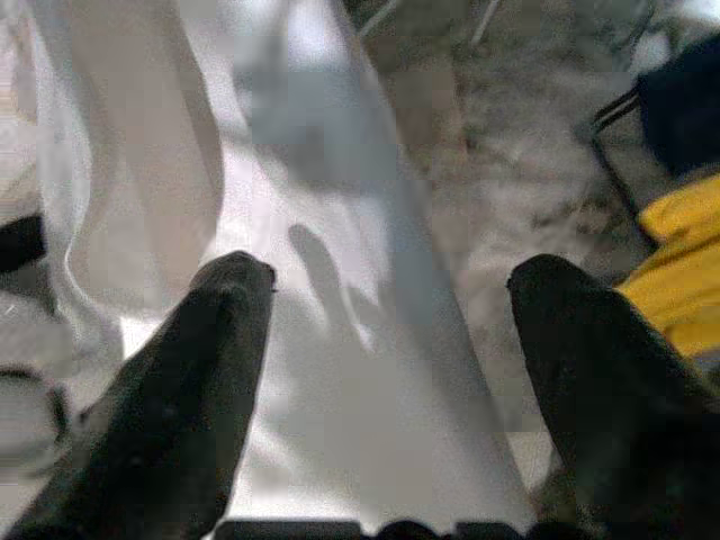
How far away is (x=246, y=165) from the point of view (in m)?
0.177

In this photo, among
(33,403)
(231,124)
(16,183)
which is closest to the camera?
(231,124)

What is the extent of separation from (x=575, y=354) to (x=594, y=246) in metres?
1.115

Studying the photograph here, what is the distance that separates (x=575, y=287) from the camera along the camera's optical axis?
0.268ft

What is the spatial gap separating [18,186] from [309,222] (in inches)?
34.97

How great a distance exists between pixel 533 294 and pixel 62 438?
17.38 inches

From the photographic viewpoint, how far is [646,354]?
0.064m

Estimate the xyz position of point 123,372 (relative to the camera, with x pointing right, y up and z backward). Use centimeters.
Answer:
(-3.3, -1.5, -6.4)

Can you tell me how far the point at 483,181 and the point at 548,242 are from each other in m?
0.200

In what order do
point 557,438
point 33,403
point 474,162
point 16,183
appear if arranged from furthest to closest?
point 474,162 > point 16,183 > point 33,403 > point 557,438

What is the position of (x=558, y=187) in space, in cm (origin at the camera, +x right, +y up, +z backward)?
(46.7, 18.9, -108.8)

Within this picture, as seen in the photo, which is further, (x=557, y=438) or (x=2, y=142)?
(x=2, y=142)

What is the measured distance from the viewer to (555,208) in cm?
106.4

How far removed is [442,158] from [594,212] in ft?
1.334

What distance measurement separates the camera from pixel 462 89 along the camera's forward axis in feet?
3.578

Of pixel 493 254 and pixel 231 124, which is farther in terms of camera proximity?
pixel 493 254

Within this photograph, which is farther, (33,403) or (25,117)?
(25,117)

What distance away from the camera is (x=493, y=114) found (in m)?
1.096

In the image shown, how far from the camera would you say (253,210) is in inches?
7.13

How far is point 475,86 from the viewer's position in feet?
3.628

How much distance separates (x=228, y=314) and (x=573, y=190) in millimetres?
1171

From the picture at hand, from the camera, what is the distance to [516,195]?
3.420 ft

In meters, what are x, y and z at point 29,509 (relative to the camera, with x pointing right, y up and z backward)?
(-0.042, -0.031, -0.058)
